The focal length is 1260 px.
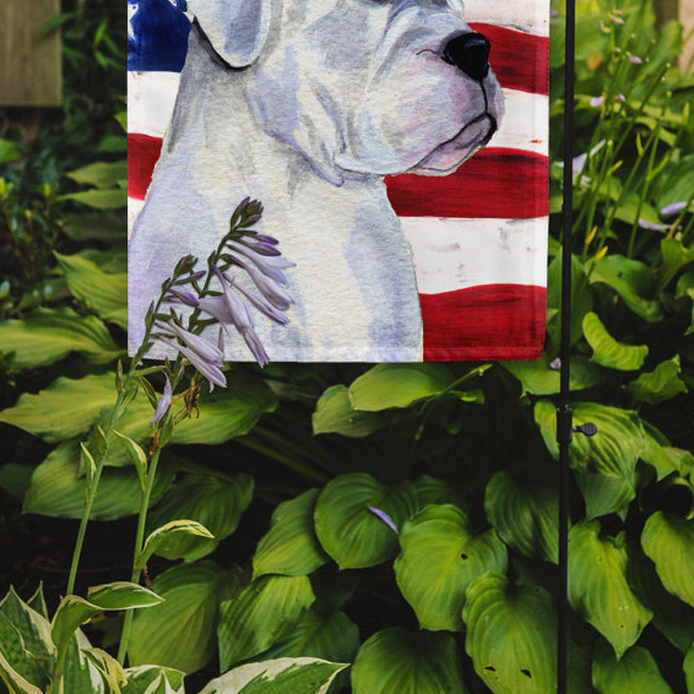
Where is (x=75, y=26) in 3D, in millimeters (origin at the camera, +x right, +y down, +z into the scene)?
(-786, -927, 3587)

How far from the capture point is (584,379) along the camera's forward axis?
2278 mm

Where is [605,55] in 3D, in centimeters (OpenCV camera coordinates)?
(56, -63, 272)

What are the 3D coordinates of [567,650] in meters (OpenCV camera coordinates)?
(0.36, 0.49, 2.11)

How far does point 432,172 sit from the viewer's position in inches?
79.4

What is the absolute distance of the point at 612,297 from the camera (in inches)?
97.4

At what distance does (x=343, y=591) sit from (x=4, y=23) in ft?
6.86

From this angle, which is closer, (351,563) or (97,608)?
(97,608)

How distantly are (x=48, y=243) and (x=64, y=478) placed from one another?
1100 mm

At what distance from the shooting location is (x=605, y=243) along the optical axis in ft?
8.29

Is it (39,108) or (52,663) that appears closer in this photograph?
(52,663)

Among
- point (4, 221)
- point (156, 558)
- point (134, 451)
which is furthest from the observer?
point (4, 221)

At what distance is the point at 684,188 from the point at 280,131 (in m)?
1.09

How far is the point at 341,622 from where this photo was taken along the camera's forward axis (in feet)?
7.15

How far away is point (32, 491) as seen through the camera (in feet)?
7.42

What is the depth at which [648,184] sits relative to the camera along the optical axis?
2.60 meters

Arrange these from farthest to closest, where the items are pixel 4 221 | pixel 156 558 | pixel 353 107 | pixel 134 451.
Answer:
pixel 4 221 > pixel 156 558 > pixel 353 107 > pixel 134 451

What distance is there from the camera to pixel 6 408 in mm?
2551

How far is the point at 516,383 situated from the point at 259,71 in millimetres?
784

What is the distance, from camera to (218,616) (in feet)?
7.29

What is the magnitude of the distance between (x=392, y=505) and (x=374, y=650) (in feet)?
0.83

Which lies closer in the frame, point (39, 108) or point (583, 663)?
point (583, 663)

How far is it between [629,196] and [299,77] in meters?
0.92
